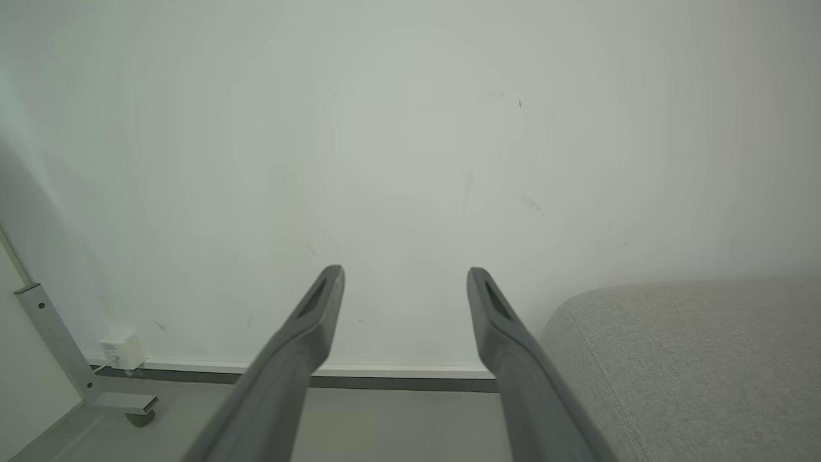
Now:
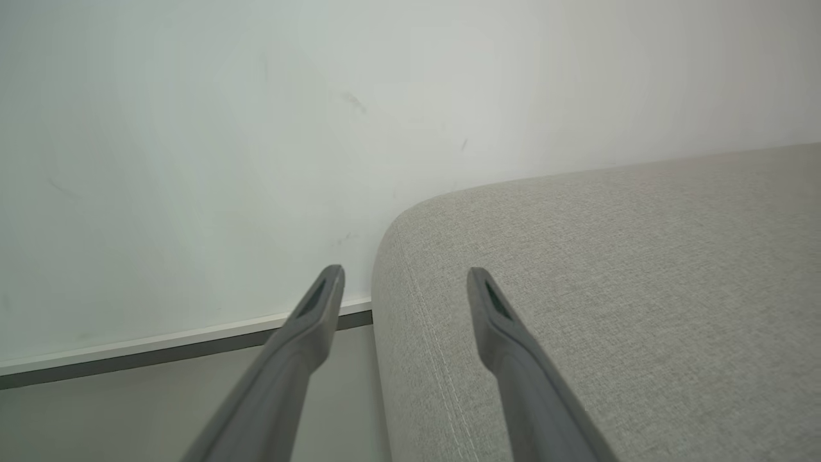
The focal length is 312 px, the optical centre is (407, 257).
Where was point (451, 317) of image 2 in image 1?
[643, 403]
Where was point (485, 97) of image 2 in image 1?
[654, 199]
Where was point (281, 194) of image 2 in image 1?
[462, 270]
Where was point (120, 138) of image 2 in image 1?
[364, 226]
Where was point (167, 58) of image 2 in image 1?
[405, 177]
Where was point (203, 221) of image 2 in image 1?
[401, 285]
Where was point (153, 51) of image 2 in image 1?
[398, 173]
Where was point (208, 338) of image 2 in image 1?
[382, 376]
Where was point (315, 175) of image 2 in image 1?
[491, 257]
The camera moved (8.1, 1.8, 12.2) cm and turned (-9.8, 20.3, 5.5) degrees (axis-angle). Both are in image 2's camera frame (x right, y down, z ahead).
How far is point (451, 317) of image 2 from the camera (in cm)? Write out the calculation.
Same point in image 1: (643, 403)
Lens distortion: too large to triangulate
Depth ≈ 23.3 cm
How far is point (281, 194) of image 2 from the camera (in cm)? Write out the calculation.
Same point in image 1: (462, 270)
Lens distortion: small
With the camera's turn undone = (462, 270) rotated by (9.8, -20.3, -5.5) degrees = (349, 216)
Parallax in x = 349 - 281 = 68 px
Pixels from centre = 349 - 407 = -58 px
Depth = (focal length * move right - pixels from centre * move ahead) / parallax = (312 * 8.1 - (-58) * 12.2) / 68 = (2527.2 - (-707.6)) / 68 = 3234.8 / 68 = 47.6 cm
